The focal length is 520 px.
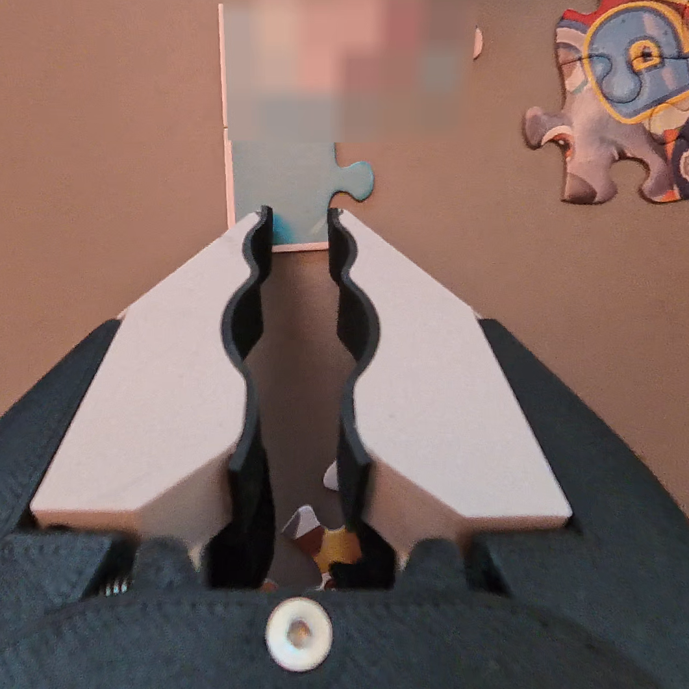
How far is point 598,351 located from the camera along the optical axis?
5.99 inches

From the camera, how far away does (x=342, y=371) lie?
6.10 inches

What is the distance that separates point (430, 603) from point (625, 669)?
0.057ft

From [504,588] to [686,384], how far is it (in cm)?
11.8

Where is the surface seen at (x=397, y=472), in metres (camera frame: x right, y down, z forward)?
(0.006, 0.016, 0.071)

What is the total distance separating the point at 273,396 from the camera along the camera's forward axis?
6.15 inches

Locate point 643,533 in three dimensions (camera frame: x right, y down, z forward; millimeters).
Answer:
(34, 21, 68)

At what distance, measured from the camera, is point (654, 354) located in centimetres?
15.2

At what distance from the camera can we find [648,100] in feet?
0.474

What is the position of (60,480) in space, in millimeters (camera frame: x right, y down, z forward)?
(-37, 17, 67)

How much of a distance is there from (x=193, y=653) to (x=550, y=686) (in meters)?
0.032

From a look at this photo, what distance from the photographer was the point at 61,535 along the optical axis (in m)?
0.063

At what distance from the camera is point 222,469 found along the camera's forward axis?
0.071 meters

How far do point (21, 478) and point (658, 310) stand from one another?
154mm

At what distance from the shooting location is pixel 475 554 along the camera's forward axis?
6.7cm

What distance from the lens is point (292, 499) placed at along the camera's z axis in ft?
0.522
